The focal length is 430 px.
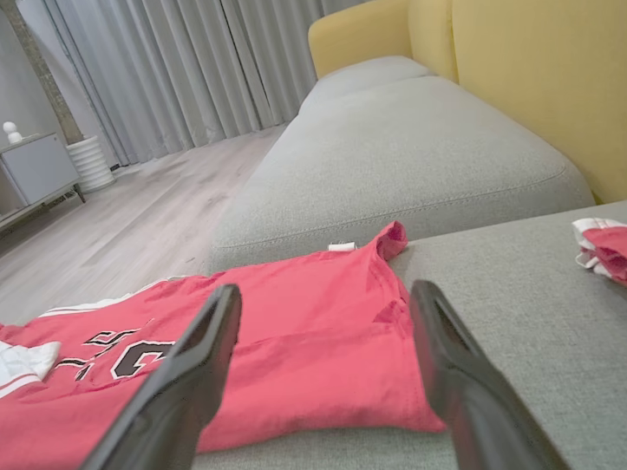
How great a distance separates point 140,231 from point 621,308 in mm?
1988

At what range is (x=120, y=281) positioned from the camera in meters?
1.507

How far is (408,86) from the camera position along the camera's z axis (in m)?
1.269

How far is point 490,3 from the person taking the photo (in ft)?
3.199

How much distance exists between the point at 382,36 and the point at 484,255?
8.444 ft

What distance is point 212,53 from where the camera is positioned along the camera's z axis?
3530 mm

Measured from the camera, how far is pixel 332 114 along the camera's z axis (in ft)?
3.848

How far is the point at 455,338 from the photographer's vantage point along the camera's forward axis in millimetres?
86

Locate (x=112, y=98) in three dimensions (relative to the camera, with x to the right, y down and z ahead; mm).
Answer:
(-1728, -1171, 3749)

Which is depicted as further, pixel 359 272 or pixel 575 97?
pixel 575 97

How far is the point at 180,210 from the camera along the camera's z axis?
6.949ft

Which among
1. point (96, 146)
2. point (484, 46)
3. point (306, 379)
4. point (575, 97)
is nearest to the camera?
point (306, 379)

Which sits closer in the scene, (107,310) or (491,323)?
(491,323)

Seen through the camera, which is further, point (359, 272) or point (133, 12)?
point (133, 12)

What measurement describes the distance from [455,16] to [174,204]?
1.563 meters

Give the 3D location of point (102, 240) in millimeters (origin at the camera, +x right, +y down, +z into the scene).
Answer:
(-989, 28, 2014)

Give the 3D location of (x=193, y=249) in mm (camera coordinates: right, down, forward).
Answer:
(-440, 54, 1580)

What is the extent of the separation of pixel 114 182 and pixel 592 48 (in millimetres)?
3362

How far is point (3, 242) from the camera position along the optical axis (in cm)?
254.6

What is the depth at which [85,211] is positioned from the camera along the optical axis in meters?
2.694

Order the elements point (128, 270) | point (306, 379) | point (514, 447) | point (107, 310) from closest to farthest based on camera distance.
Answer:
point (514, 447) → point (306, 379) → point (107, 310) → point (128, 270)

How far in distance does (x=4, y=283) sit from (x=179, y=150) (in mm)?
2249

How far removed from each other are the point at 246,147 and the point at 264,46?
0.939 m
